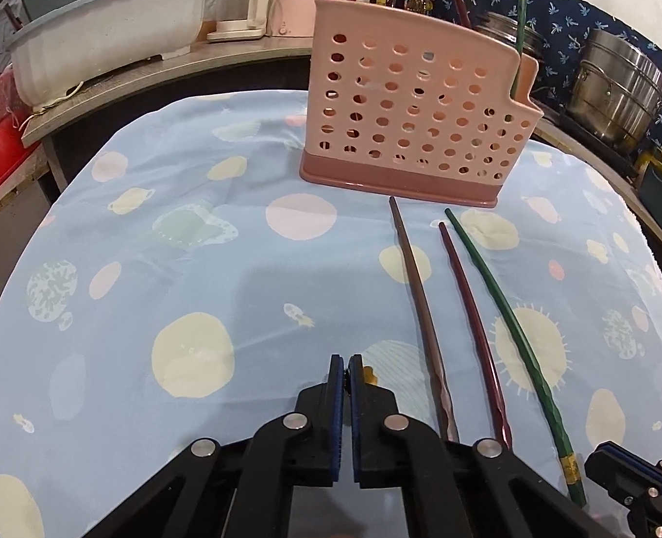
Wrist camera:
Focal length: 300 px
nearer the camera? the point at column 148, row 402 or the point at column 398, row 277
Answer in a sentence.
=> Of the point at column 148, row 402 and the point at column 398, row 277, the one in front from the camera's view is the point at column 148, row 402.
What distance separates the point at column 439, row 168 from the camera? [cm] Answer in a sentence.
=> From the lens, the point at column 439, row 168 is about 21.9 cm away.
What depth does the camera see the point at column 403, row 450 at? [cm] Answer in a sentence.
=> The depth at the point at column 403, row 450 is 6.5 cm.
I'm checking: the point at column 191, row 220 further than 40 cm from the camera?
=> No
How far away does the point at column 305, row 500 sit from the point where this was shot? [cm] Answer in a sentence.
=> The camera is separated from the point at column 305, row 500 by 9.7 cm.
